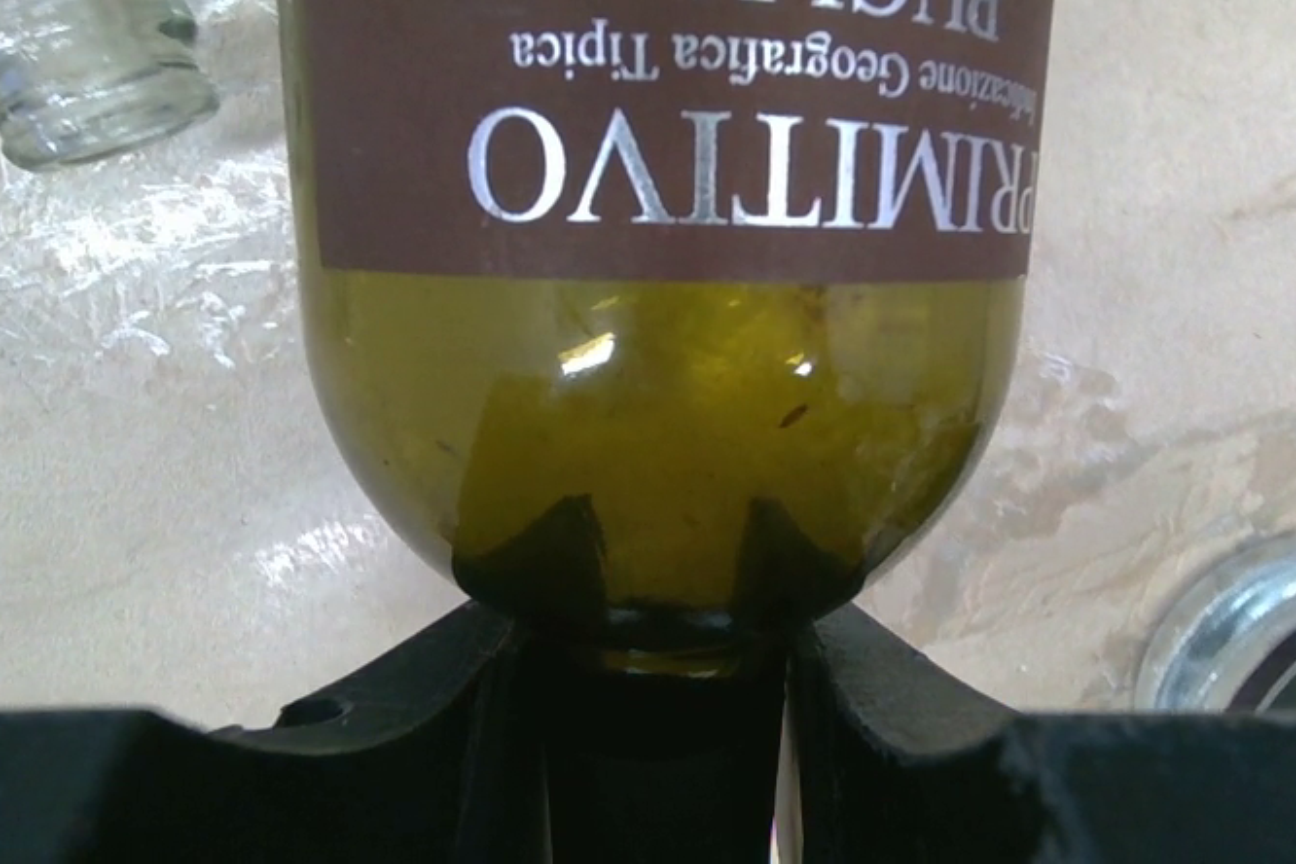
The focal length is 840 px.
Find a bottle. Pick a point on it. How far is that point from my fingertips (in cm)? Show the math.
Where the fingertips would meet: at (674, 541), depth ≈ 14.8 cm
Bottle: at (662, 143), depth ≈ 6.4 cm
Forward = object depth - fingertip depth = 6.4 - 14.8 = -8.4 cm
Right of the fingertips ≈ 0.4 cm
Down from the fingertips ≈ -4.4 cm
Straight-line distance = √(forward² + right² + down²) = √((-8.4)² + 0.4² + (-4.4)²) = 9.5 cm
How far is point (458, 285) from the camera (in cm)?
7.0
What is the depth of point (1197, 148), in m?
0.199
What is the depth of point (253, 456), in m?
0.181
